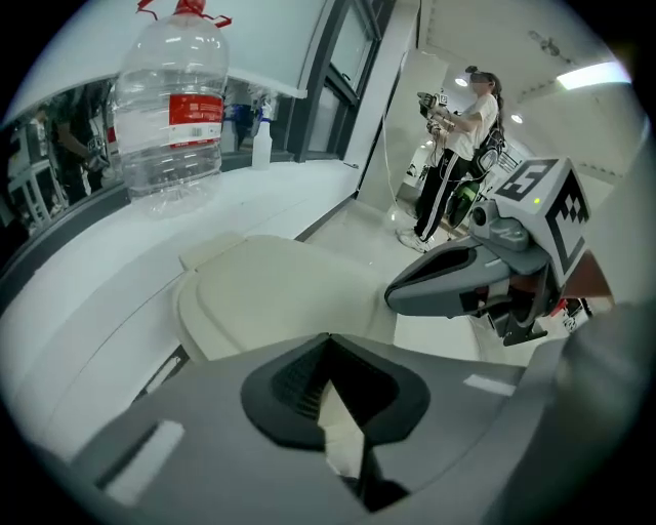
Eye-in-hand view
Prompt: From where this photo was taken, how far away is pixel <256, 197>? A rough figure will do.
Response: About 403 mm from the camera.

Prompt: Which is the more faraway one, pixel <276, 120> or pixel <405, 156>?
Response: I think pixel <405, 156>.

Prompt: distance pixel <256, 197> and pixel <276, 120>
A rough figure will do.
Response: It's about 746 mm.

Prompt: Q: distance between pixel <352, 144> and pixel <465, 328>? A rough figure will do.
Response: Roughly 1961 mm in a straight line.

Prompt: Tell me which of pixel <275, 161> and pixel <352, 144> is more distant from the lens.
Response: Pixel <352, 144> is further.

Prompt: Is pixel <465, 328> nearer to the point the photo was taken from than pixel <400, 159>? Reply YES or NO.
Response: YES.

